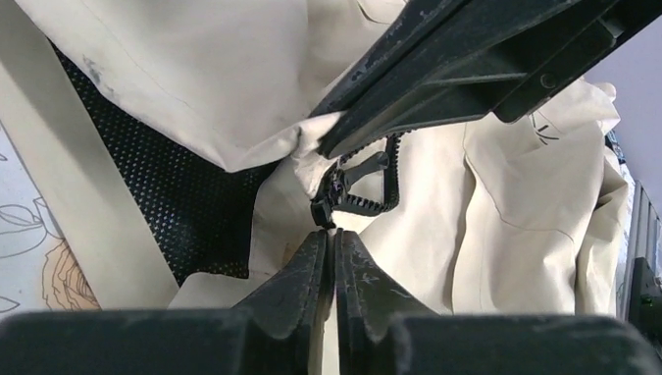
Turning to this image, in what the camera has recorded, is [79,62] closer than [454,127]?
Yes

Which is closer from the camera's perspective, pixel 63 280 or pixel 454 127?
pixel 63 280

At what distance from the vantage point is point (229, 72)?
0.198 meters

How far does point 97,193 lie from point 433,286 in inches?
7.45

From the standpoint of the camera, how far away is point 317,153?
131 mm

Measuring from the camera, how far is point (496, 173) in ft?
1.167

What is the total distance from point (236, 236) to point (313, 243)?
0.075 metres

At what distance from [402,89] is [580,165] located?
0.951 ft

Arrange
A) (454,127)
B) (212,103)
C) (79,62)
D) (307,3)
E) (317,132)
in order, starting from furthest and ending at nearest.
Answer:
(454,127) → (307,3) → (212,103) → (79,62) → (317,132)

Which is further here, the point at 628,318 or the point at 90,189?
the point at 628,318

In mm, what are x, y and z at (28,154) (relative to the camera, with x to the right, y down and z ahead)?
(-105, -11, 148)

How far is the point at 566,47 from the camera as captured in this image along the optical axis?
0.138 meters

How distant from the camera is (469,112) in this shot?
0.527 ft

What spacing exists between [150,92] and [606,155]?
372 mm

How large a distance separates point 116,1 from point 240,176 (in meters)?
0.089

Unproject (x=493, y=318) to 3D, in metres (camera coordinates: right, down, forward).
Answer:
(0.013, 0.010, 0.033)

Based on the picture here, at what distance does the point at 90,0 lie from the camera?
166mm

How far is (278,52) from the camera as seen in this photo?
222mm

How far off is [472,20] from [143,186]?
134 mm

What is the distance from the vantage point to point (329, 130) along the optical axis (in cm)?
12.6

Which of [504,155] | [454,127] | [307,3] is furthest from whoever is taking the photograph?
[504,155]

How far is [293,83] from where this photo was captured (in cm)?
22.3

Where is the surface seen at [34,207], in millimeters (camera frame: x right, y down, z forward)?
(-100, 7, 144)
